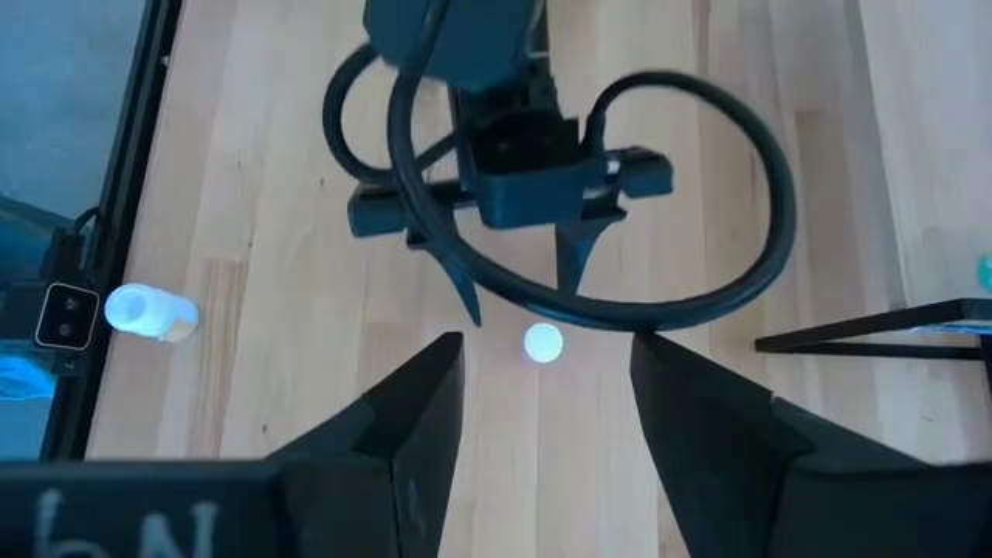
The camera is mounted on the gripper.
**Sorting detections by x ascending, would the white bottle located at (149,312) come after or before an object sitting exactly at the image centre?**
before

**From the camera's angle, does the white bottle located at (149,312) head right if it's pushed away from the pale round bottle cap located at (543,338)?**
no

